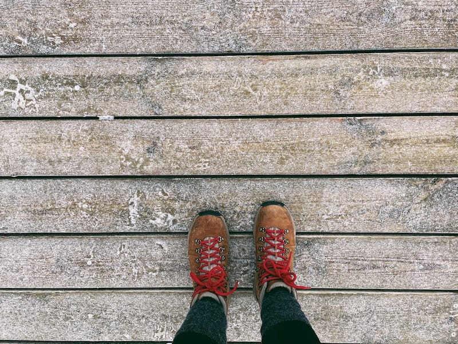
What's the distance from my viewpoint to the brown leather hiking boot seen at (273, 250)? (Unit: cm)
About 88.4 centimetres
Estimate the distance that separates the brown leather hiking boot seen at (273, 250) and the pair of hiking boots seen at (265, 249). (Unit: cm)
About 2.2 centimetres
Camera-to-pair of hiking boots range? (Unit: cm)
About 87.9 centimetres
Guess how far pixel (413, 18) is from the lens. (Unit: cm)
About 83.7 centimetres
How much is the distance from pixel (347, 175) to pixel (390, 72)? (Unit: cm)
About 27.7 centimetres
dist pixel (413, 18) to pixel (277, 74)? (Unit: cm)
About 36.4 centimetres
In this photo, does pixel (390, 72) lie less than 200 centimetres from the point the shot was taken from? Answer yes or no.
Yes
